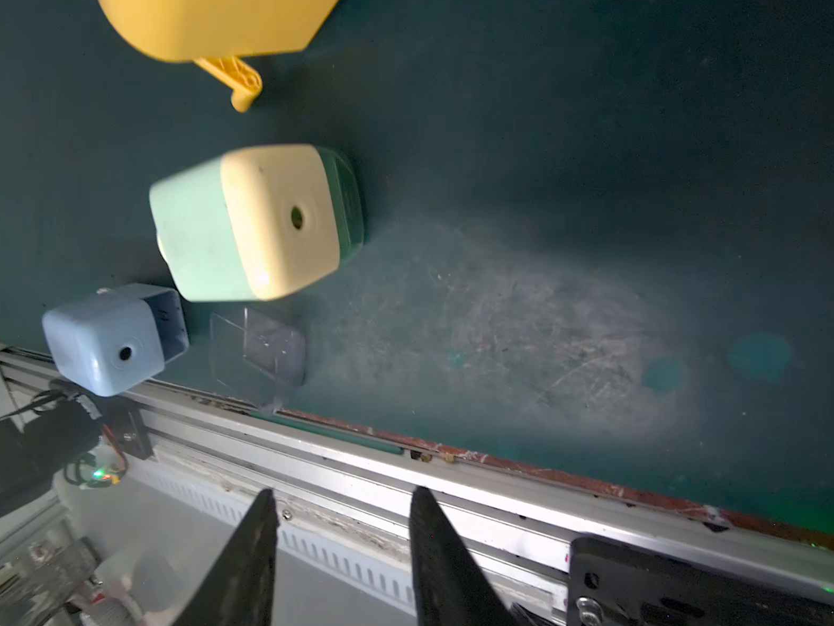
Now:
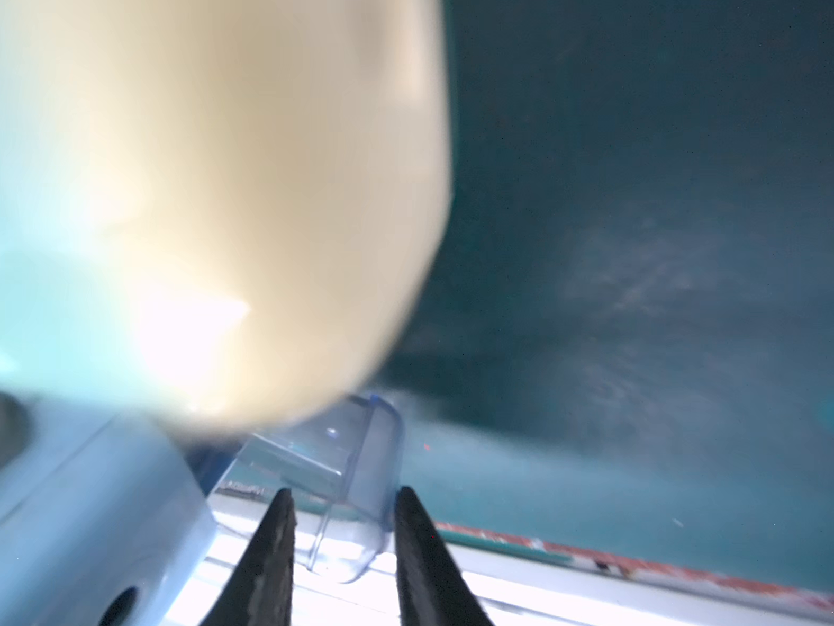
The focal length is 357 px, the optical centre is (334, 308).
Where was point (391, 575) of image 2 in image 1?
[309, 454]
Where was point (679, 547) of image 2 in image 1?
[418, 428]
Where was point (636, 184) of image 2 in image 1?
[377, 263]
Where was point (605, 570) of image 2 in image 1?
[397, 444]
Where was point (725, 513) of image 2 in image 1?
[430, 408]
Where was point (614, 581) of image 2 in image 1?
[400, 450]
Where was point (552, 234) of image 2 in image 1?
[355, 278]
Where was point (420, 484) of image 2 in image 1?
[319, 396]
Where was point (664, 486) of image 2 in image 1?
[408, 395]
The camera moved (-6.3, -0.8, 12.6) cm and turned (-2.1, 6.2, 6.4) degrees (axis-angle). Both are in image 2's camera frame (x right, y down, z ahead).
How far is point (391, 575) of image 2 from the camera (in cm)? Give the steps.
Same point in image 1: (309, 454)
Lens distortion: small, but non-square pixels can throw off triangulation
Estimated depth ≈ 15.5 cm
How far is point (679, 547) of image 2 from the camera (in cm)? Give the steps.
Same point in image 1: (418, 428)
Lens distortion: small, but non-square pixels can throw off triangulation
Estimated depth ≈ 10.1 cm
